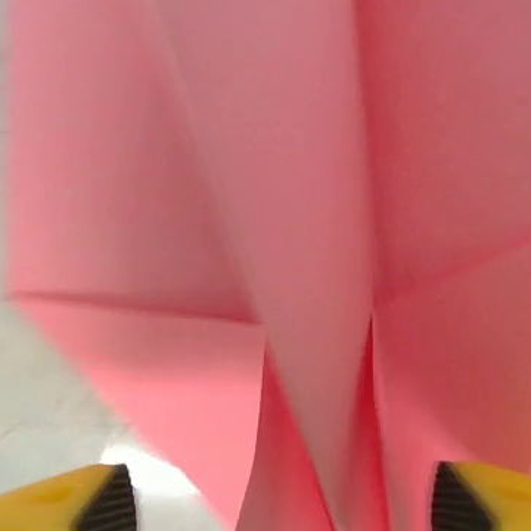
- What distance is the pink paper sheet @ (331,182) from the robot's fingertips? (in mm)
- Distance is 55 mm.
